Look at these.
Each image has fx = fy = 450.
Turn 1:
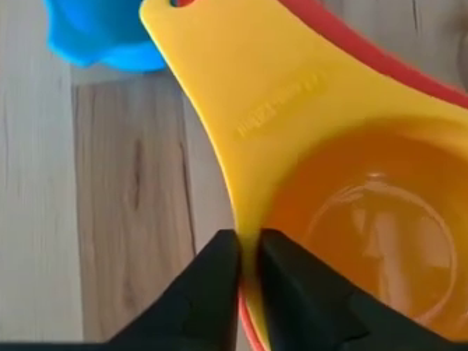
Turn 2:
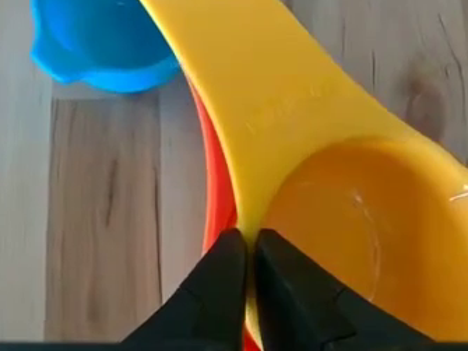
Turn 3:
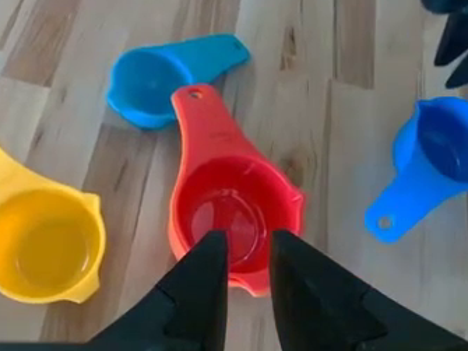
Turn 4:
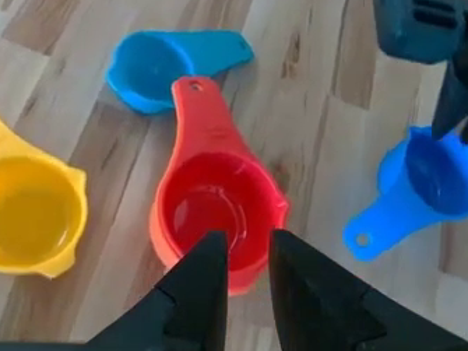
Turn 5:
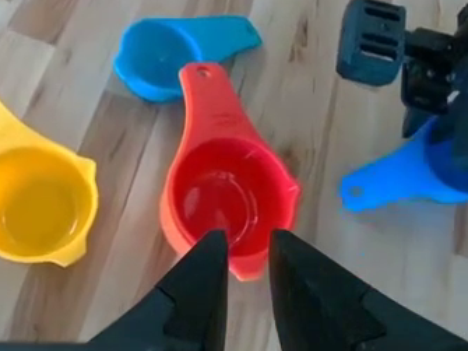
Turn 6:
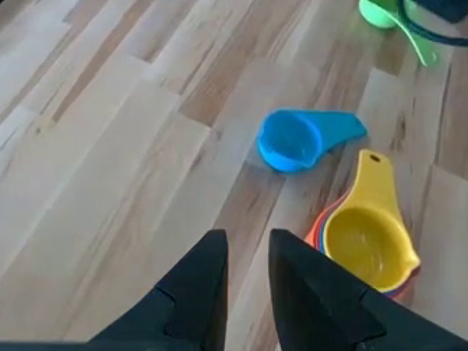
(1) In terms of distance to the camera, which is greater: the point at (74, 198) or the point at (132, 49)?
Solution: point at (132, 49)
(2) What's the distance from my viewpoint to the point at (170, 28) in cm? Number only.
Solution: 51.5
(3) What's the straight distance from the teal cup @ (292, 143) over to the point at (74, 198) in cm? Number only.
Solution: 21.0
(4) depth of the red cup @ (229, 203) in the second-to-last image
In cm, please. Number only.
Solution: 31.5
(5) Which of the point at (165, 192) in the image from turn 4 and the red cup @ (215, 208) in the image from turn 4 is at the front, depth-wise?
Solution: point at (165, 192) in the image from turn 4
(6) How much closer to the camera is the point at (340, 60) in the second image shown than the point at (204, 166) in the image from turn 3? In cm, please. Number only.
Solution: 9.4
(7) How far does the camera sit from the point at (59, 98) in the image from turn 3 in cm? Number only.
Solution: 33.9
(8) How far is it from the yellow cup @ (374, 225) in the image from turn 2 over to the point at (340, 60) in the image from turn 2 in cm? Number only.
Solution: 8.9
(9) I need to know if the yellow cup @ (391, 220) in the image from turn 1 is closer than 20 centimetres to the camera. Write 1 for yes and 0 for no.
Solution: 1
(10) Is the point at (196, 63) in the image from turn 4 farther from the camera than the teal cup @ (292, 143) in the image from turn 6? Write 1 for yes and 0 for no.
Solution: 0
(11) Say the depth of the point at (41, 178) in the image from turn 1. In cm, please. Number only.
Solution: 17.1
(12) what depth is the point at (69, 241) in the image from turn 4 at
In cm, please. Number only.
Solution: 27.0
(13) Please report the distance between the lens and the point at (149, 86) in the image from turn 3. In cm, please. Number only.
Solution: 33.3
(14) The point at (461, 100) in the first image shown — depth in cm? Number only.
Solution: 10.5
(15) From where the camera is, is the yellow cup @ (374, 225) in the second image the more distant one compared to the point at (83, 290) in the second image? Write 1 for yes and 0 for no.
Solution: 0
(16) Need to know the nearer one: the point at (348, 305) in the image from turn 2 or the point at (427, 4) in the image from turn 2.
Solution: point at (348, 305) in the image from turn 2
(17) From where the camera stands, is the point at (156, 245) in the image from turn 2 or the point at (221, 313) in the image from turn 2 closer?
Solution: point at (221, 313) in the image from turn 2
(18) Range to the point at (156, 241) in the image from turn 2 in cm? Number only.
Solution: 17.5
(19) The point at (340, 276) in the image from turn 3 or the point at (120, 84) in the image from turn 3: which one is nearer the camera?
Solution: point at (340, 276) in the image from turn 3
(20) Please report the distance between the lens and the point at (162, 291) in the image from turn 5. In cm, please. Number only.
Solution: 7.3
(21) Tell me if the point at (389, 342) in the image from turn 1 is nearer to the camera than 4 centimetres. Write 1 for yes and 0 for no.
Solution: 0
